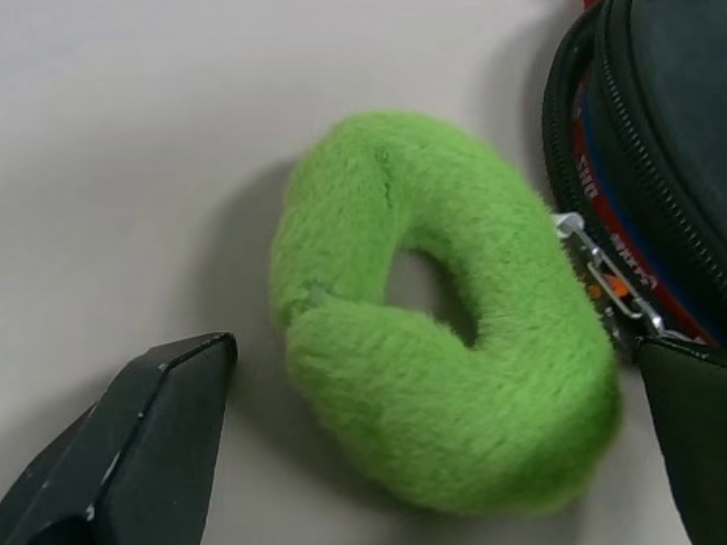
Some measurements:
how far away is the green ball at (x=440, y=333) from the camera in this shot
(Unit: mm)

approximately 92 mm

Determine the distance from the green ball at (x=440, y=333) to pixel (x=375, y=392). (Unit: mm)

approximately 14 mm

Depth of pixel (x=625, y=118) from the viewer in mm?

approximately 123 mm

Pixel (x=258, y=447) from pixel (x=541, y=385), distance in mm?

approximately 46 mm

